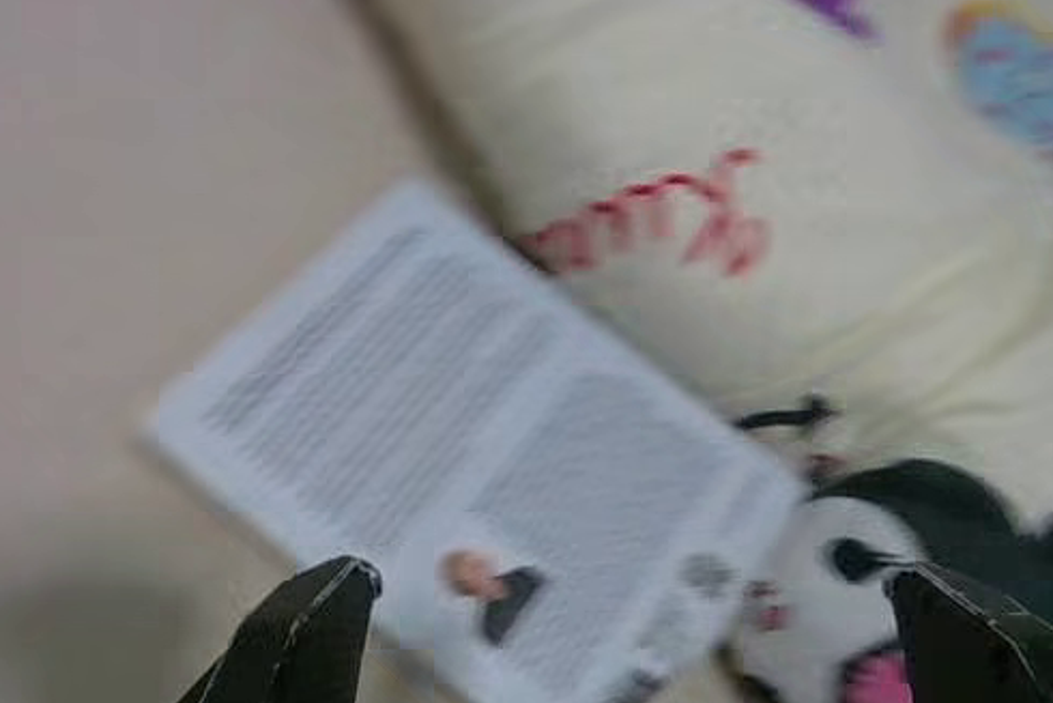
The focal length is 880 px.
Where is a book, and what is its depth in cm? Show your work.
Pixel: (422, 413)
Edges: (265, 306), (707, 652)
Span in the image = √((707 − 265)² + (652 − 306)²) = 561 px
True span ≈ 19.9 cm
Depth = focal length × true span / span in the image = 880 × 19.9 / 561 = 31.2 cm
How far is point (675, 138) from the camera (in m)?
0.320
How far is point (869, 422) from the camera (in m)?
0.336
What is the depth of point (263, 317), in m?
0.304
